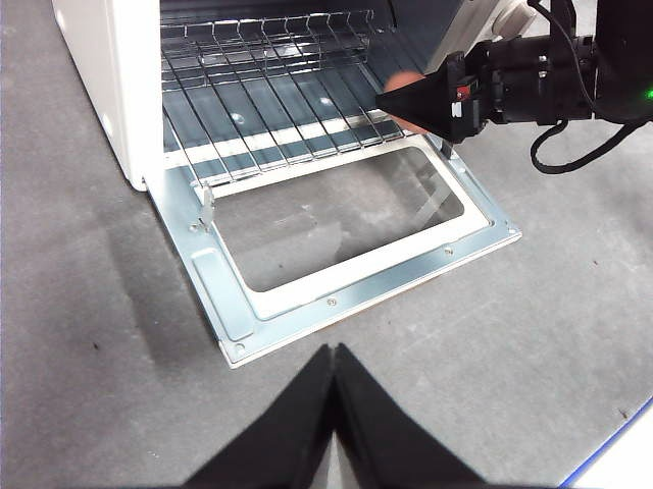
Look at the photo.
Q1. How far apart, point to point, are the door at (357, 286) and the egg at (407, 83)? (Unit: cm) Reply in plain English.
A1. Estimated: 19.1cm.

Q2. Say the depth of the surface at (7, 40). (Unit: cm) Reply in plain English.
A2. The surface at (7, 40) sits about 43.5cm away.

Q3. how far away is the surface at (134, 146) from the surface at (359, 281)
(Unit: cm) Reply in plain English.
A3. About 18.9cm, straight-line.

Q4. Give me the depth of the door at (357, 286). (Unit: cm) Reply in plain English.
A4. It's 35.4cm away.

